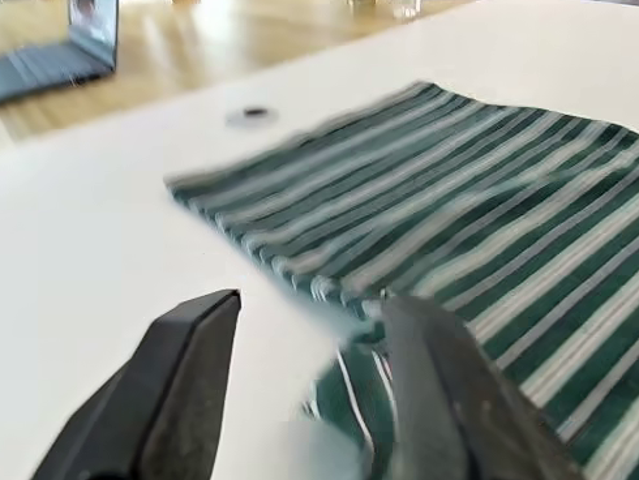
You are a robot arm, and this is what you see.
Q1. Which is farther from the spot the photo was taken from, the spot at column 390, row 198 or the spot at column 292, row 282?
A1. the spot at column 390, row 198

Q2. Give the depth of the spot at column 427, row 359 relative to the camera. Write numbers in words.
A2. three inches

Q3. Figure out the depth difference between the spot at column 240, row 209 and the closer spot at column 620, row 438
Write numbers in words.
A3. five inches

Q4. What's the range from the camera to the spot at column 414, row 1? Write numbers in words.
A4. twenty-eight inches

